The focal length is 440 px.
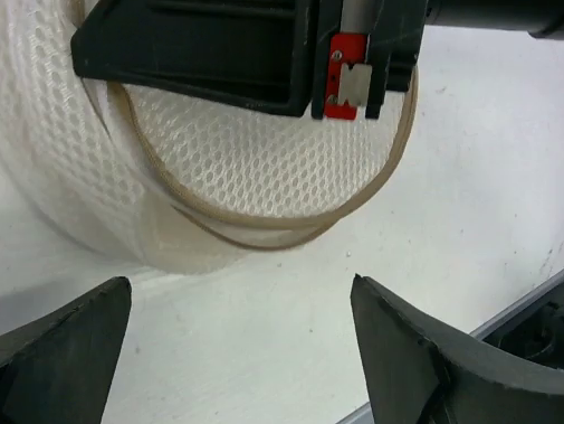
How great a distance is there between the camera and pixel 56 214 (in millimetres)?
181

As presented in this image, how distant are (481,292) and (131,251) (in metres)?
0.33

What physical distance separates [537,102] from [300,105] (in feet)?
1.37

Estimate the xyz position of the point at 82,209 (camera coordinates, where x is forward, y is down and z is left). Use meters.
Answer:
(0.186, -0.001, 0.087)

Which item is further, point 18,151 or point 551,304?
point 551,304

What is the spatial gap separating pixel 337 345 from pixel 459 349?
218 mm

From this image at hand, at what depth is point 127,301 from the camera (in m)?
0.14

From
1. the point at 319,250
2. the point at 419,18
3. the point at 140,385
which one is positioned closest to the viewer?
the point at 419,18

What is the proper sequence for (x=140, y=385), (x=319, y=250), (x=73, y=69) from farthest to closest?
(x=319, y=250) > (x=140, y=385) > (x=73, y=69)

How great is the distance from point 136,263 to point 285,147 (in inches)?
3.59

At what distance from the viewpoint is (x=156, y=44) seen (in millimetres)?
126

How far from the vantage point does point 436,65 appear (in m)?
0.33

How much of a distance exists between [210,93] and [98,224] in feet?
0.33

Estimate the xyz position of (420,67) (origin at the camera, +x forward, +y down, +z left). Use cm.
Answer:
(32.0, -10.6, -10.1)

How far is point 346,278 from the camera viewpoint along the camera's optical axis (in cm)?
29.4

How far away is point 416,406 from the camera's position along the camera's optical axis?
0.09m

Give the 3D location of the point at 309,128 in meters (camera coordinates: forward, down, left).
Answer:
(0.181, -0.035, -0.011)

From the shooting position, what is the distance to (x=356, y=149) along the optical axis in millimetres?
197

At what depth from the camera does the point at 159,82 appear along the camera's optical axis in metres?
0.13

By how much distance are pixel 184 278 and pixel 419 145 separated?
0.668ft

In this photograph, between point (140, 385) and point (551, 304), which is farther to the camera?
point (551, 304)

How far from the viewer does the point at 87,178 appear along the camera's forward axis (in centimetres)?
15.8
